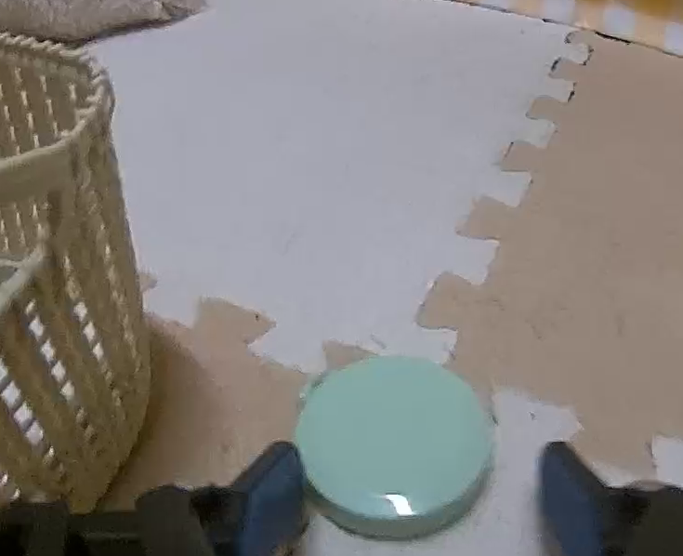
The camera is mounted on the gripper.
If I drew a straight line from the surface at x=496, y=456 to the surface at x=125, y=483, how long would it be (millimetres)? ~102 millimetres
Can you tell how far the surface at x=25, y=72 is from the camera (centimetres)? ~16.2 centimetres
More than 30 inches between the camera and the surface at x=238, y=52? No
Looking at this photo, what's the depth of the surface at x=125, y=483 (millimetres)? ~178 millimetres
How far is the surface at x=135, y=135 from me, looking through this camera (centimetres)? ~31.0 centimetres
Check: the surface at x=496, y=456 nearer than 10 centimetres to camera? No
